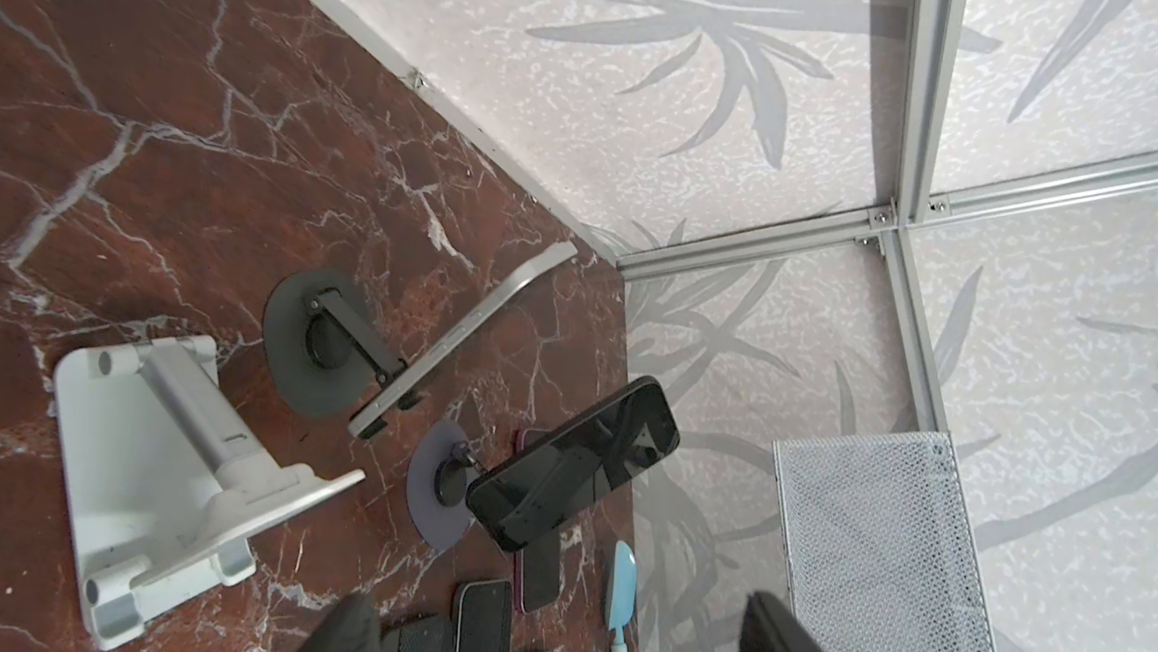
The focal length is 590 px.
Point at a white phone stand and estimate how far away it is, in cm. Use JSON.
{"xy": [175, 479], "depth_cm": 26.4}
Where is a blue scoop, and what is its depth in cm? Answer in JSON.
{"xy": [619, 589], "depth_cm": 66.7}
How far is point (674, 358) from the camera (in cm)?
87.4
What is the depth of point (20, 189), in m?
0.236
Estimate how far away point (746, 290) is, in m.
0.849
